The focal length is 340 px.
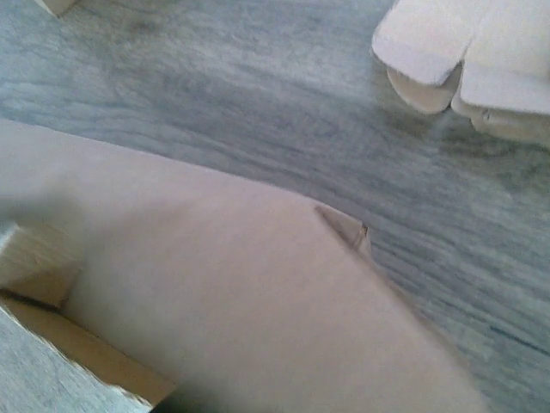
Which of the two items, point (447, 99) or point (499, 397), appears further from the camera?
point (447, 99)

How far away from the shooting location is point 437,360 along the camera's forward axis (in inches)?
6.47

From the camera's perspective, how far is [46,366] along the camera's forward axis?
219mm

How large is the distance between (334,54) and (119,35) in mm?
223

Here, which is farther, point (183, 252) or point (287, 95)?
point (287, 95)

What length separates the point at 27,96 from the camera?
336mm

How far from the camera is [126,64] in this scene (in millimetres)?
311

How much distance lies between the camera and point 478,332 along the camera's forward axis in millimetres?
162

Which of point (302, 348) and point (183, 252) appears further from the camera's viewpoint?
point (183, 252)

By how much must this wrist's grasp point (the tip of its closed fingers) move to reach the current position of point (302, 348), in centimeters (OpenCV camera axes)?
(1.3, 3.7, 7.3)

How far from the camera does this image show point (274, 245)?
0.206 metres

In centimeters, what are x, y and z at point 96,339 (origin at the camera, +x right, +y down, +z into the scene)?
(-10.3, 7.8, 19.4)

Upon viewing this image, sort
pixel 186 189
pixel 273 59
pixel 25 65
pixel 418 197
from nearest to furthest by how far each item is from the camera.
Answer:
pixel 418 197
pixel 186 189
pixel 273 59
pixel 25 65

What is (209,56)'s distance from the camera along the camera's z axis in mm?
285

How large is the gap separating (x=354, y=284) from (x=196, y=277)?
0.093 m

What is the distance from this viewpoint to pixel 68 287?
21.2cm

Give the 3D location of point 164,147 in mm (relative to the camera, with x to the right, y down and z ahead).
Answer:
(-85, -46, 261)

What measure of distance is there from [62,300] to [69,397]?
0.199ft

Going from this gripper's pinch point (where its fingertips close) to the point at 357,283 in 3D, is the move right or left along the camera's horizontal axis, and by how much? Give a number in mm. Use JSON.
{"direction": "right", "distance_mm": 45}

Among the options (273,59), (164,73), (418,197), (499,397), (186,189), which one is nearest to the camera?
(499,397)

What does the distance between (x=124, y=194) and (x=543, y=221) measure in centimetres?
26.0

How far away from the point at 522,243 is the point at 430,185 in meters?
0.054

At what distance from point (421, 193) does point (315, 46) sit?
14.2cm

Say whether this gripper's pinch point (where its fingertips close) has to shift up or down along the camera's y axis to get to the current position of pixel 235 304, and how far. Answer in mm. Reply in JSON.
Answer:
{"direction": "down", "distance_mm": 21}

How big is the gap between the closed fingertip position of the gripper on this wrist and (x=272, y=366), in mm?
83

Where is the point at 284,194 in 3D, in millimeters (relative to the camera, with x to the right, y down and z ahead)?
(7, -8, 220)

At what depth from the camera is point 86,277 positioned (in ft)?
0.705
